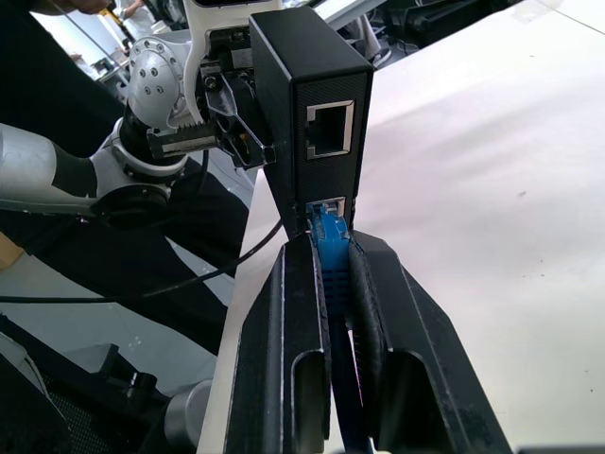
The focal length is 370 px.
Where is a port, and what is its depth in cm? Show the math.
Location: (328, 120)
Edges: (330, 103), (330, 155)
Size in the image = 155 − 103 = 52 px
Real size ≈ 1.3 cm
Depth = focal length × real size ÷ size in the image = 370 × 1.3 ÷ 52 = 9.2 cm
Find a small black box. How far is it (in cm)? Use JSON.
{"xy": [312, 78], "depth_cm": 8.1}
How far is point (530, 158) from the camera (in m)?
0.276
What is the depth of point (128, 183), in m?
0.315
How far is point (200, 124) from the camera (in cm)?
18.2
